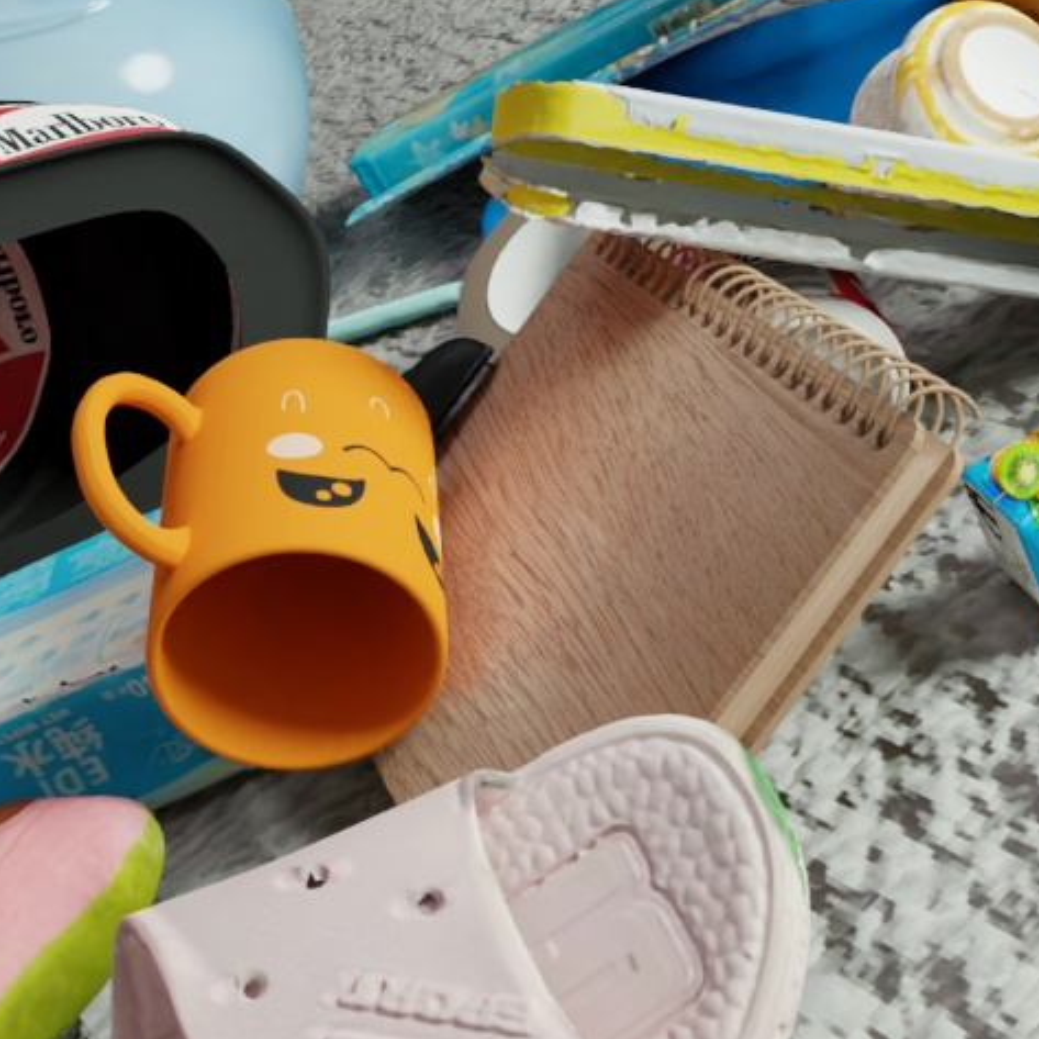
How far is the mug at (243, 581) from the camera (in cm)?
55.1
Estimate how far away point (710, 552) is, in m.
0.531
